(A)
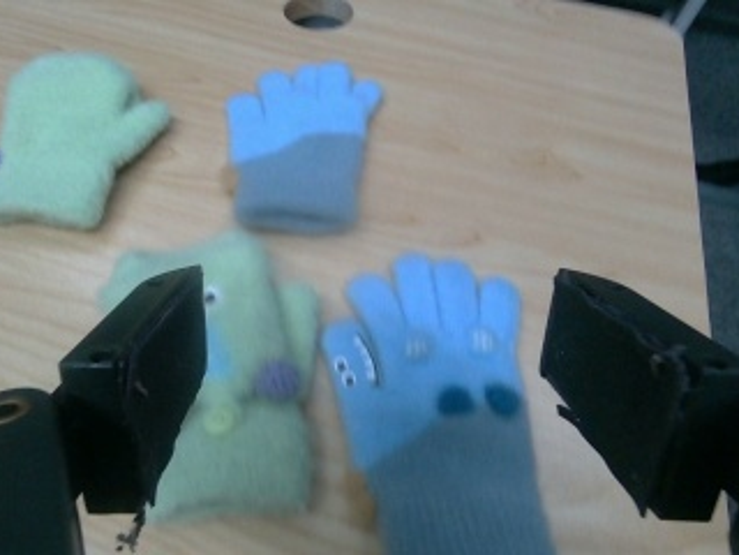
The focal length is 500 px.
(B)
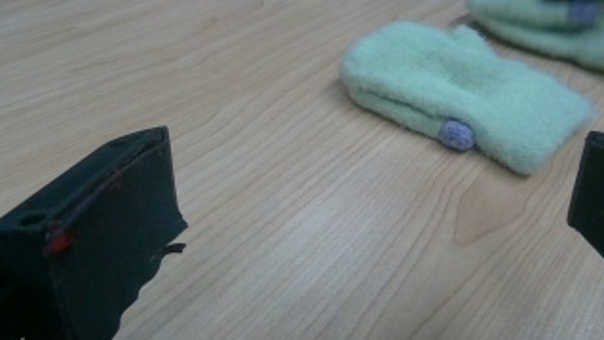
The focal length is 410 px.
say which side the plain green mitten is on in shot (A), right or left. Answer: Left
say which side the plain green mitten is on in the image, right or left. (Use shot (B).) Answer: Right
